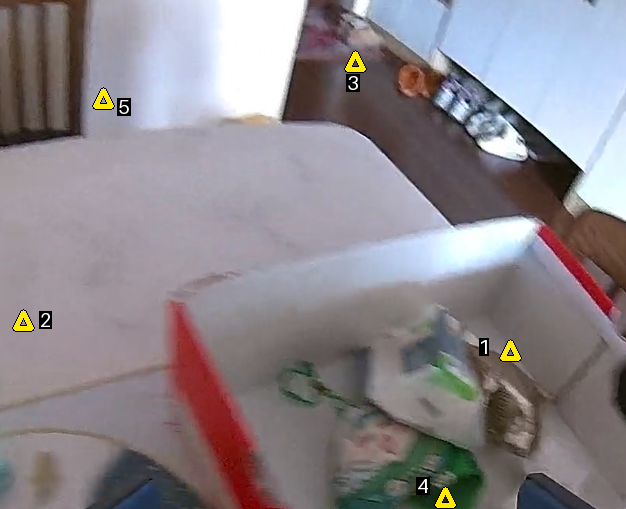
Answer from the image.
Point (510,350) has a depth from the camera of 17.7 inches.
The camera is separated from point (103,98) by 47.3 inches.
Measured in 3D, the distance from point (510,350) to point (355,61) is 100.0 inches.
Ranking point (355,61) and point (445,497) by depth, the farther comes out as point (355,61).
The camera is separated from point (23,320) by 15.1 inches.
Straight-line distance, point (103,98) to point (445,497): 45.4 inches.
